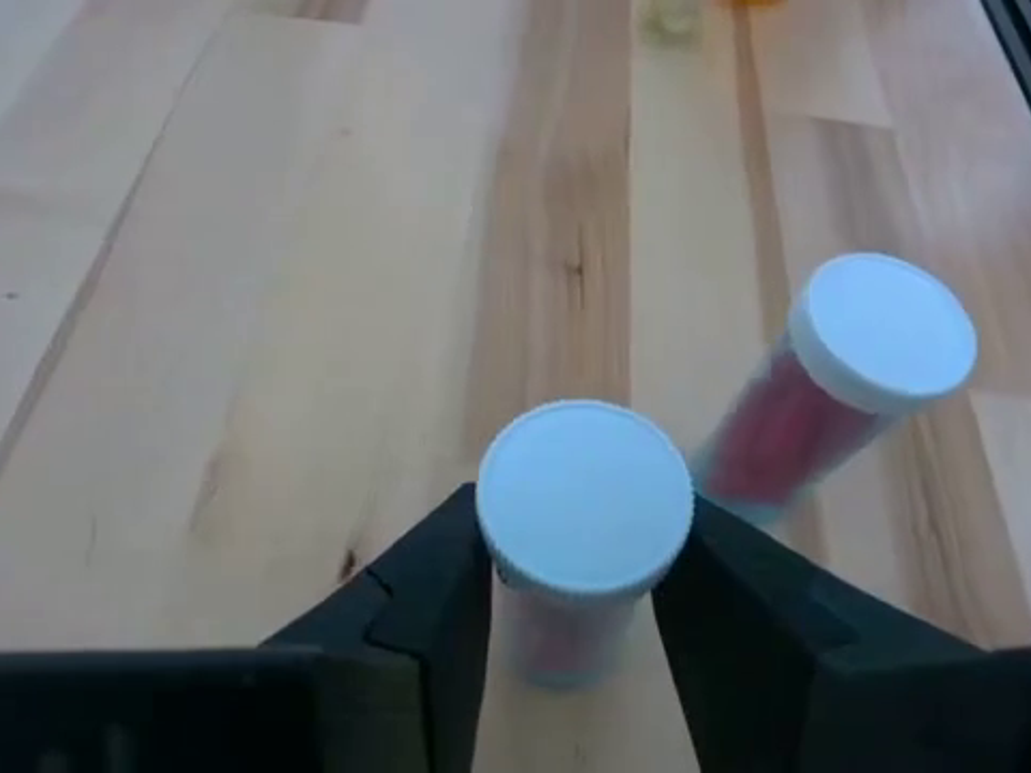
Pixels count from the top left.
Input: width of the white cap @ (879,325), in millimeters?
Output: 25 millimeters
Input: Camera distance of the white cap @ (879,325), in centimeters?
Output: 10.2 centimeters
